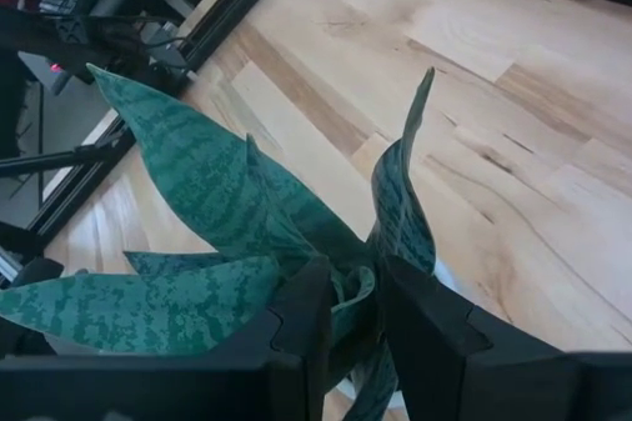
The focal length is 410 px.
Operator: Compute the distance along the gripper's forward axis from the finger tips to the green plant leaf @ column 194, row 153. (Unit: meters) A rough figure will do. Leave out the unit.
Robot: 0.07
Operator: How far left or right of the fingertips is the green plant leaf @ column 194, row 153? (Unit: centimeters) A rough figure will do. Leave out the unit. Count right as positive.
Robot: -6
